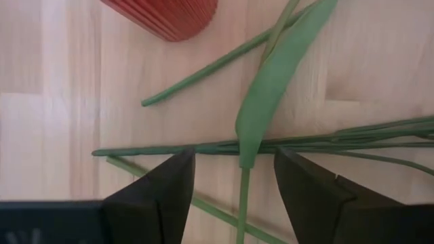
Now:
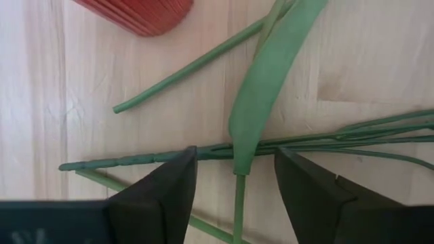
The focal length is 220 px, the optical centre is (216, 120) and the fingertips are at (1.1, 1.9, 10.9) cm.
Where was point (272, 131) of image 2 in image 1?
[279, 131]
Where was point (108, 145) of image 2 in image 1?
[135, 135]
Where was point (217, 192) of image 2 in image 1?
[231, 181]
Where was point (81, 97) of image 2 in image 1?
[113, 93]
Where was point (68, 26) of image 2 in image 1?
[105, 31]
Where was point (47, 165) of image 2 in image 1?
[82, 152]
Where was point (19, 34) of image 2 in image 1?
[62, 39]
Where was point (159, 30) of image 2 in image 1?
[184, 35]
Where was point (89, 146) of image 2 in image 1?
[118, 135]
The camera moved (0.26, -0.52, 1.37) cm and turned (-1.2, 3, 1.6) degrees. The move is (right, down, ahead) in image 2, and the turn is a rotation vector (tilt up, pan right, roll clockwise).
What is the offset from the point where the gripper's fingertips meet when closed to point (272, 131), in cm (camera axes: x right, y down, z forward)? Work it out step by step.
In image 1: (279, 131)
Lens distortion: small
Without the rotation = (279, 131) rotated by (1.2, -3, -1.6) degrees = (267, 125)
Disparity in y = 125 - 131 = -6 px, too small to triangulate
Estimated depth ≈ 11.1 cm
Right of the camera = (x - centre x) × depth / focal length = (272 - 216) × 11.1 / 220 = 2.8 cm
Down from the camera = (y - centre y) × depth / focal length = (131 - 120) × 11.1 / 220 = 0.6 cm
Offset = (right, down, depth) - fingertips = (2.8, 0.6, 11.1) - (1.1, 1.9, 10.9) = (1.7, -1.3, 0.2) cm
Would closing now pinch that exact spot? maybe
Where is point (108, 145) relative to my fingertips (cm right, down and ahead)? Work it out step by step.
In image 1: (135, 135)
Lens distortion: small
Without the rotation = (135, 135) rotated by (1.2, -3, -1.6) degrees = (122, 133)
Disparity in x = 122 - 108 = 14 px
Pixels from centre = 122 - 216 = -94 px
Depth = (focal length × move right - pixels from centre × move ahead) / disparity = (220 × 0.26 - (-94) × 1.37) / 14 = (57.2 - (-128.78)) / 14 = 185.98 / 14 = 13.3 cm
Right of the camera = (x - centre x) × depth / focal length = (108 - 216) × 13.3 / 220 = -6.5 cm
Down from the camera = (y - centre y) × depth / focal length = (145 - 120) × 13.3 / 220 = 1.5 cm
Offset = (right, down, depth) - fingertips = (-6.5, 1.5, 13.3) - (1.1, 1.9, 10.9) = (-7.6, -0.4, 2.4) cm
Would closing now pinch that exact spot? no
